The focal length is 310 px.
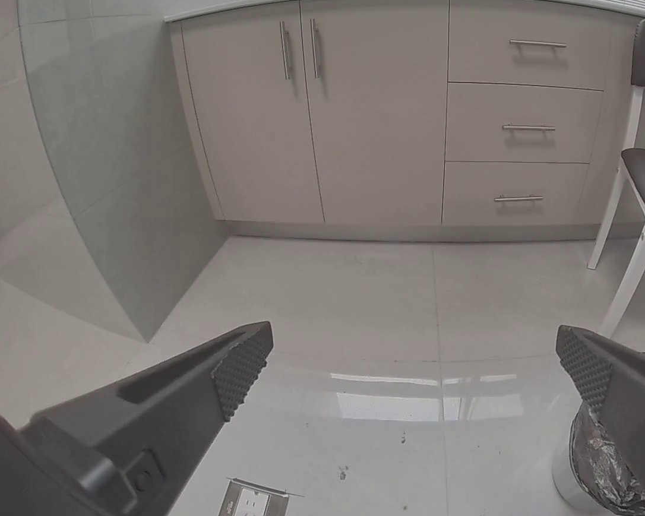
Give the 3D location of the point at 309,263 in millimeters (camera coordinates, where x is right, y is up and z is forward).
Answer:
(-45, -18, 1055)

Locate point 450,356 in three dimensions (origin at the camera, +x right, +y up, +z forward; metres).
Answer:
(0.288, -0.245, 0.693)

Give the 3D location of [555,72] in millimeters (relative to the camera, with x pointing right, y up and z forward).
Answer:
(567, 446, 521)

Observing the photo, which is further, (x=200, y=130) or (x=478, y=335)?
(x=200, y=130)

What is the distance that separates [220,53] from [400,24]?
0.51 metres

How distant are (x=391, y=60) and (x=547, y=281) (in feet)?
2.59

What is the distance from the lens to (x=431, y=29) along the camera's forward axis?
0.56 meters

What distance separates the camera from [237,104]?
0.83m

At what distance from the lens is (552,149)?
654 mm

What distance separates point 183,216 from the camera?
973mm

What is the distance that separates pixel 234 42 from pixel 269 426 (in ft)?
3.04

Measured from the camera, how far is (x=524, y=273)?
82.7 centimetres

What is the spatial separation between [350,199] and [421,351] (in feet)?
1.58

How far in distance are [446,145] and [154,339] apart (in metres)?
0.98

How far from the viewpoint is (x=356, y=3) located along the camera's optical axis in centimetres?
57.0

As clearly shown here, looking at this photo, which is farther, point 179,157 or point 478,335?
point 179,157

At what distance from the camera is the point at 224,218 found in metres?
1.12

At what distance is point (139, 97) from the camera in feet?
2.35

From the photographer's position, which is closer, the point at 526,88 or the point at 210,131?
the point at 526,88

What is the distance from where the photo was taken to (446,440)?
0.55 meters

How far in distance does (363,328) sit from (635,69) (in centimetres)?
95.6
